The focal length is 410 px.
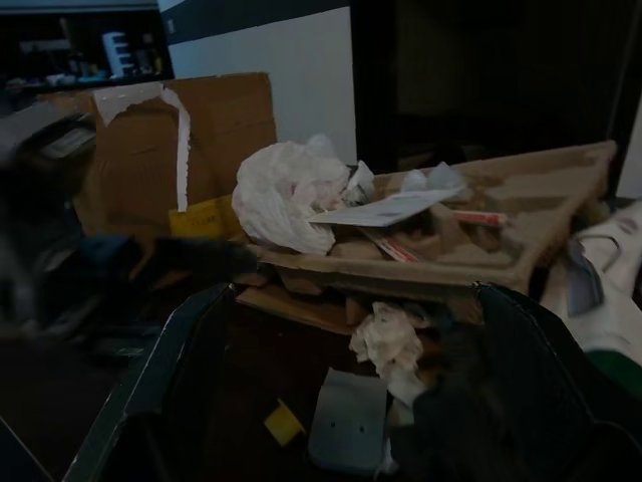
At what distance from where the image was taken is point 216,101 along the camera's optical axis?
1.542 ft

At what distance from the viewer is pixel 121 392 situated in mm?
68

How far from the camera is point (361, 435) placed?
0.245m

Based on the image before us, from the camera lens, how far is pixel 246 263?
27.0cm

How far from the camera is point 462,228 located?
0.961 ft

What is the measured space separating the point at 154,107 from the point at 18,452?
1.020ft

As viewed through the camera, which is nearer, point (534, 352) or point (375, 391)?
point (534, 352)

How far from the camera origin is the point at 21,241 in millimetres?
185

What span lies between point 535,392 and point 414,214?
231mm

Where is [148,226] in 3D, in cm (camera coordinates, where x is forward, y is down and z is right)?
(42.6, -1.0, -18.2)

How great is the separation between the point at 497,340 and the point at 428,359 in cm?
18.9

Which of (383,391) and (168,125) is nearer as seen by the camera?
(383,391)

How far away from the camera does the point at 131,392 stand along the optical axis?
67mm

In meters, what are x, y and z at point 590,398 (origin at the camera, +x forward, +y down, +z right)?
(0.064, 0.026, 0.043)

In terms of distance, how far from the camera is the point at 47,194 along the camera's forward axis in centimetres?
18.5

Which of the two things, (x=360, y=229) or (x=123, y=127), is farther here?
(x=123, y=127)

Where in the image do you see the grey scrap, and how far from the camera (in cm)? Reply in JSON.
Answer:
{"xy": [346, 419], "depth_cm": 25.7}

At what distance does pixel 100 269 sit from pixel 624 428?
0.720 ft
